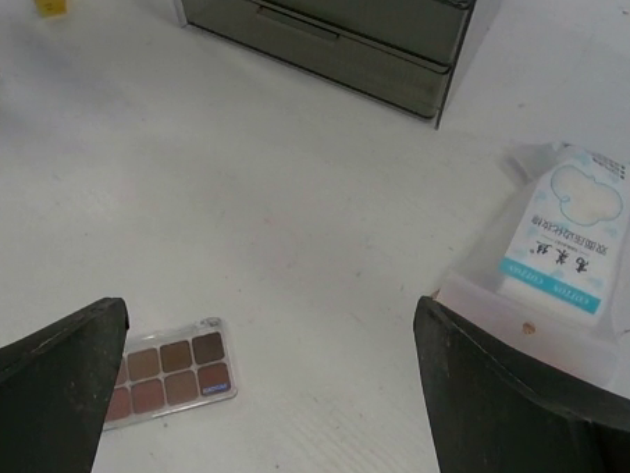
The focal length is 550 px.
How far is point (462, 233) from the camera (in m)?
0.39
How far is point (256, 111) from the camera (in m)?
0.45
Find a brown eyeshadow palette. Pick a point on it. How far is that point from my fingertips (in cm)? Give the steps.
Where the fingertips would meet: pixel (269, 313), depth ≈ 14.9 cm
Brown eyeshadow palette: pixel (173, 370), depth ≈ 34.4 cm
Forward = object depth - fingertip depth = 34.4 - 14.9 = 19.5 cm
Right of the fingertips ≈ -6.9 cm
Down from the fingertips ≈ 5.8 cm
Total distance = √(forward² + right² + down²) = √(19.5² + (-6.9)² + 5.8²) = 21.5 cm
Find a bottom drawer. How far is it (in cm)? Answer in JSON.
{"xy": [385, 74], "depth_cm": 42.0}
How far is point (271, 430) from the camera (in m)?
0.33
